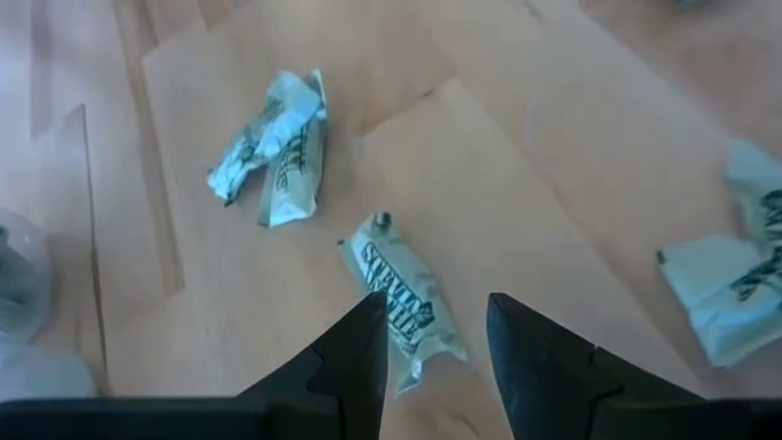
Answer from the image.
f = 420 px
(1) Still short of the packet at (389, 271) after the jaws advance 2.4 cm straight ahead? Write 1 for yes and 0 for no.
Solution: 0
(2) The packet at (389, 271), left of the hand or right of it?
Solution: Left.
